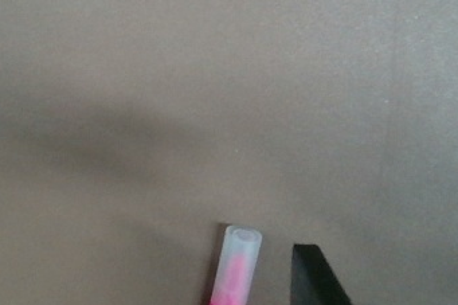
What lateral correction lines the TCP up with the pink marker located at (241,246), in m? 0.040 right
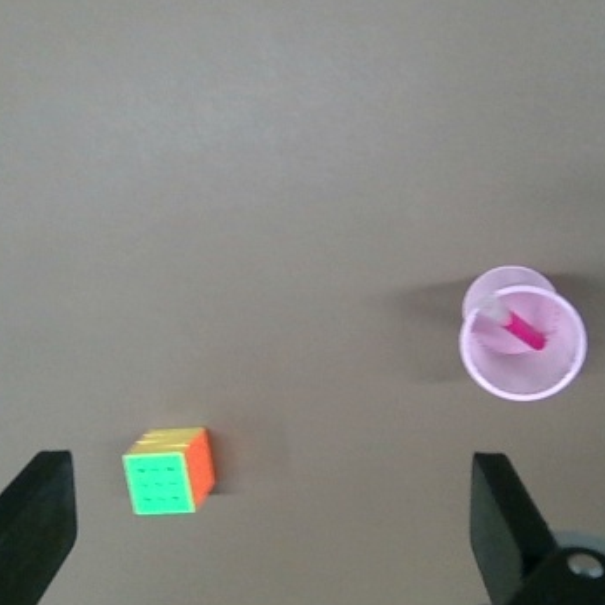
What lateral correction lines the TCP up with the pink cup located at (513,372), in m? 0.176 right
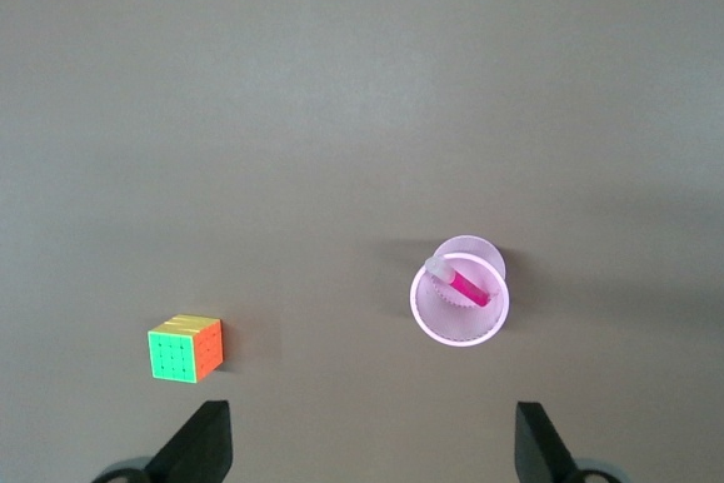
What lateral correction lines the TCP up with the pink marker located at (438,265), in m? 0.040 right
